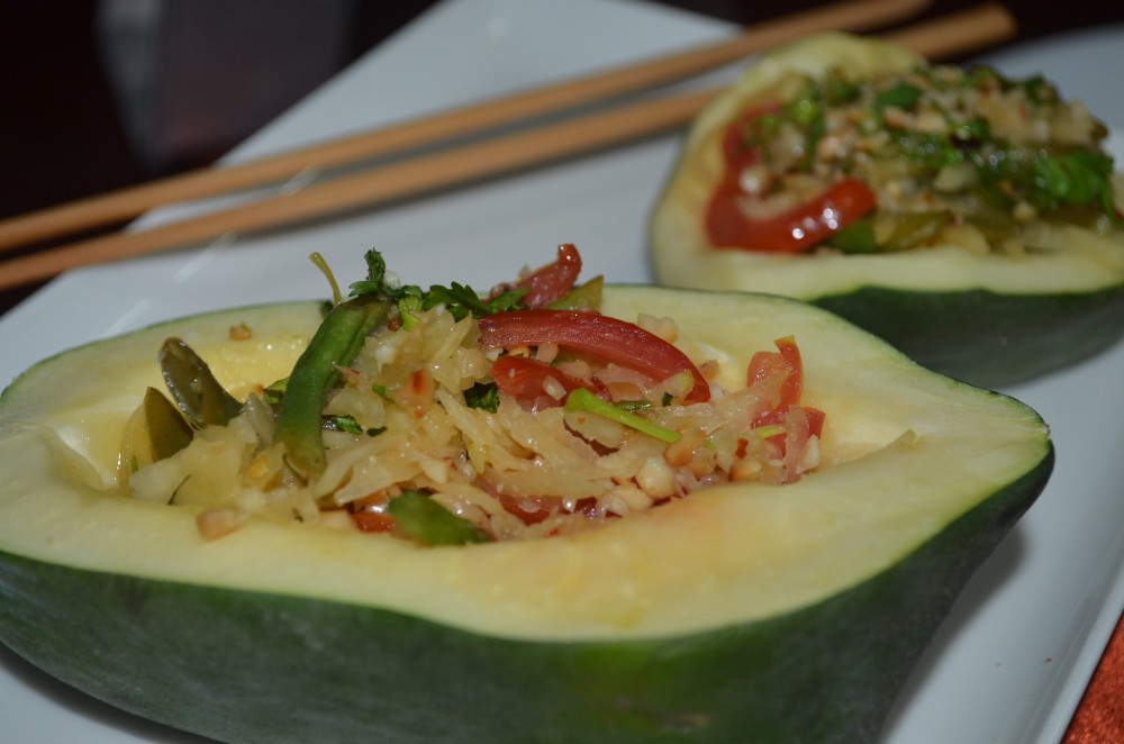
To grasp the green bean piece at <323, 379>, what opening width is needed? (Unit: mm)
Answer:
8 millimetres
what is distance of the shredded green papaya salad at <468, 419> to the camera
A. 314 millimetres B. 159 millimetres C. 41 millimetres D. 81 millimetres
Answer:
A. 314 millimetres
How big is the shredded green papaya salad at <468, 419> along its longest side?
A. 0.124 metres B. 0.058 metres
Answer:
A. 0.124 metres
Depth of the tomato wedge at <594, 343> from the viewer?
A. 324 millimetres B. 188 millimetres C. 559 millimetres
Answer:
A. 324 millimetres
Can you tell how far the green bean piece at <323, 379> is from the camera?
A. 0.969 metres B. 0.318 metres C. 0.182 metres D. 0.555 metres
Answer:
B. 0.318 metres
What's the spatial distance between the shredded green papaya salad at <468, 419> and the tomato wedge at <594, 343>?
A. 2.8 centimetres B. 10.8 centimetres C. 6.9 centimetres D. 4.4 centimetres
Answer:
A. 2.8 centimetres
